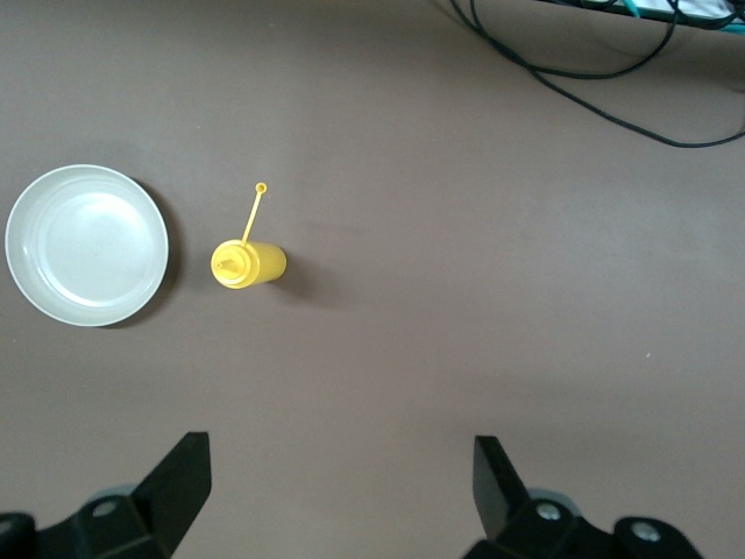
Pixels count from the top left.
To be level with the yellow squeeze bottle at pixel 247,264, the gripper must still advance 27.2 centimeters.
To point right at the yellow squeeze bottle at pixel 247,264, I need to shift 10.8 centimeters to the left and 4.4 centimeters up.
